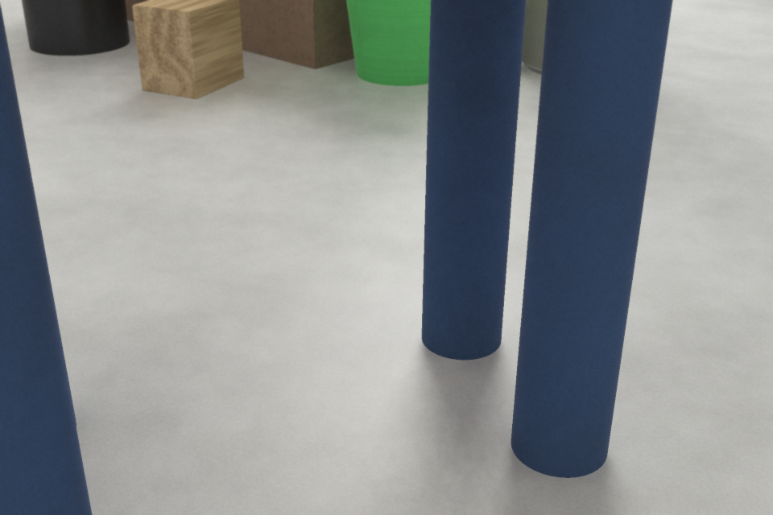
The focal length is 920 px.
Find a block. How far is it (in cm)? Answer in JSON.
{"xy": [188, 46], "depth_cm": 55.5}
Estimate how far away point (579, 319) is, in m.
0.234
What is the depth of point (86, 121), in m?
0.530
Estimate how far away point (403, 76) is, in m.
0.594
